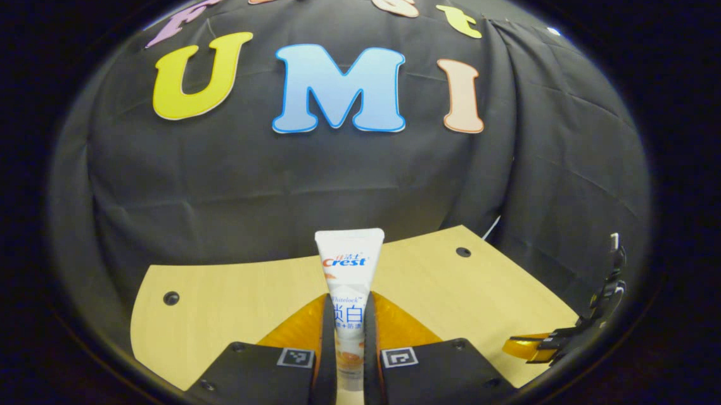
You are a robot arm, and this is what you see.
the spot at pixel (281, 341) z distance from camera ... 3 inches
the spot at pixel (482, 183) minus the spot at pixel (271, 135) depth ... 6 inches
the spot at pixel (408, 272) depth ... 19 inches
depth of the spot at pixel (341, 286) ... 5 inches
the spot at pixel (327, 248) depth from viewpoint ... 6 inches
